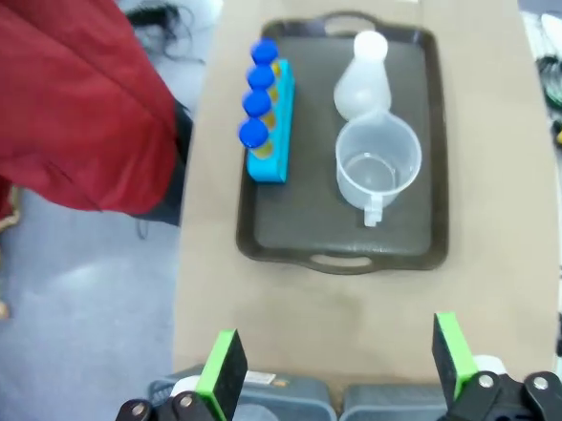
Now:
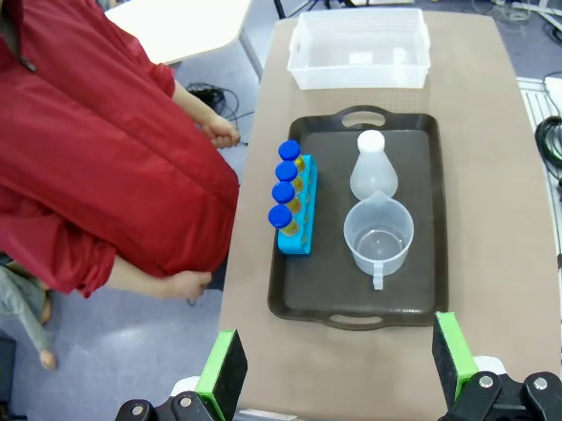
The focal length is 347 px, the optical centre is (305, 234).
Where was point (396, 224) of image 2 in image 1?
[392, 150]
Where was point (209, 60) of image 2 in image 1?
out of view
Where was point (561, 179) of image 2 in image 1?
[555, 122]
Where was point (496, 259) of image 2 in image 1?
[498, 198]
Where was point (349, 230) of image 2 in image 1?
[340, 153]
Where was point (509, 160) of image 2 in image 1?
[512, 92]
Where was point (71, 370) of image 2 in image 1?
[25, 319]
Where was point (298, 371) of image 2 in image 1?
[274, 322]
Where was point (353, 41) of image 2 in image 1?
out of view
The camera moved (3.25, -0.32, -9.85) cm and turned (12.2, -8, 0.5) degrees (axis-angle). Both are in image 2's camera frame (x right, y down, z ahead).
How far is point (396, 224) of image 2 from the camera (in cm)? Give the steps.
Match in image 1: (392, 150)
Lens distortion: small
Corrected for the turn = (392, 150) rotated by (-12.2, 8, -0.5) degrees = (442, 223)
Shift in x = 442 - 396 = 46 px
Pixels from centre = 442 - 305 = 137 px
Depth = (focal length * move right - pixels from centre * move ahead) / shift = (347 * 3.25 - 137 * (-9.85)) / 46 = (1127.75 - (-1349.45)) / 46 = 2477.2 / 46 = 53.9 cm
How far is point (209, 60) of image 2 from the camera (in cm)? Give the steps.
Match in image 1: out of view, so can't triangulate
Depth: about 219.1 cm
